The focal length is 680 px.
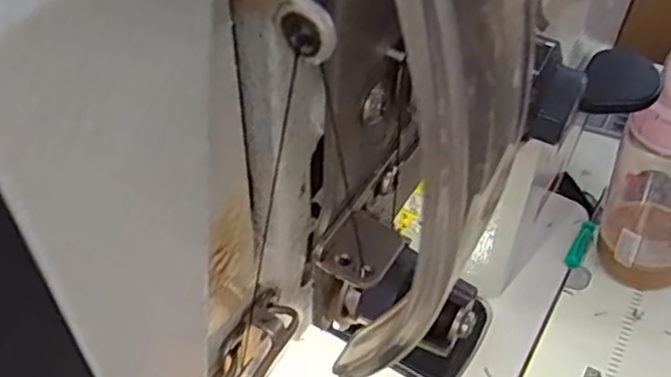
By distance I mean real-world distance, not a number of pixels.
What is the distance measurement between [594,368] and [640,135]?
0.546 ft

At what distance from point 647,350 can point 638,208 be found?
0.378 ft

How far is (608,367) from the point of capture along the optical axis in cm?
47.6

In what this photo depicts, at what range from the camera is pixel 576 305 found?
514 millimetres

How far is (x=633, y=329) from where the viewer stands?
49.9 cm

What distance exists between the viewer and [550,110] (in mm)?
127

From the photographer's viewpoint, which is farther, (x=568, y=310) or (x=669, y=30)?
(x=669, y=30)

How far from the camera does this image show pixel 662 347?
0.484 metres

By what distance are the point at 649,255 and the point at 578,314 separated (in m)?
0.067

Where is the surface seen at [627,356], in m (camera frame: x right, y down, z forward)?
(0.208, 0.120, 0.482)

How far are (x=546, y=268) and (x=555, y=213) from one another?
0.209 ft

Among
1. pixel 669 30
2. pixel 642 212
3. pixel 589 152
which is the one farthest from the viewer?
pixel 669 30

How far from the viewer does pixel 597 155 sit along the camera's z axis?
61.0cm

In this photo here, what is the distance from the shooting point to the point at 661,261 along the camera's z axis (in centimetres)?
49.1

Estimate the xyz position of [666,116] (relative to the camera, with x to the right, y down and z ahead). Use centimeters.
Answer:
(20.6, -4.5, 42.2)

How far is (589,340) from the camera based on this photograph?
493mm

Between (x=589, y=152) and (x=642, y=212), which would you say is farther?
(x=589, y=152)

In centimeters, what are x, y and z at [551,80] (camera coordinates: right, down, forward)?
(4.0, -2.0, 12.6)

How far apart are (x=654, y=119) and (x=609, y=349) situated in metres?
0.171

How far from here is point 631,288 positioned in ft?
1.719

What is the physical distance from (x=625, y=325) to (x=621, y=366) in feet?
0.121

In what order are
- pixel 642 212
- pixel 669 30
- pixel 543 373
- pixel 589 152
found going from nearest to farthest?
pixel 543 373 → pixel 642 212 → pixel 589 152 → pixel 669 30

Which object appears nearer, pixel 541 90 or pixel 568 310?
pixel 541 90
